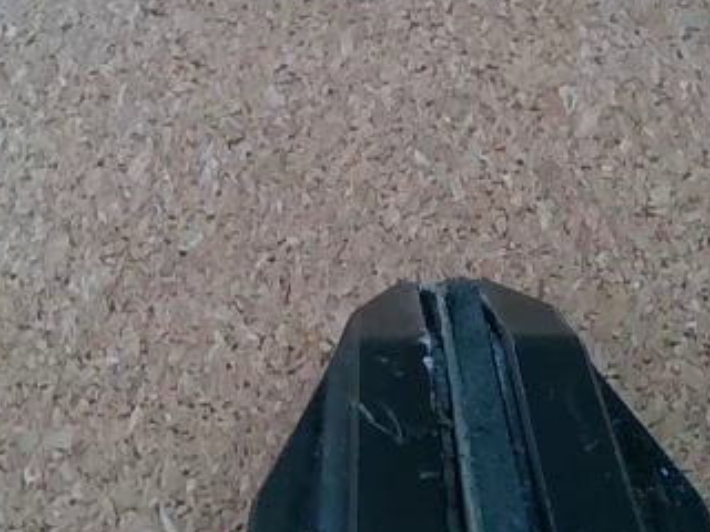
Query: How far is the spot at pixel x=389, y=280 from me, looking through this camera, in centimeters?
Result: 11.0 cm
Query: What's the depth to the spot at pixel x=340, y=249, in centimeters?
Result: 11.2 cm
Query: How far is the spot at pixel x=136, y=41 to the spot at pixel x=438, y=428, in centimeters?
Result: 8.8 cm
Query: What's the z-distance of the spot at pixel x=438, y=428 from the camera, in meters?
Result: 0.070 m
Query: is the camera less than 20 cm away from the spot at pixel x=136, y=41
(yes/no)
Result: yes
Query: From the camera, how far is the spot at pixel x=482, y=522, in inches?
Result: 2.5 in
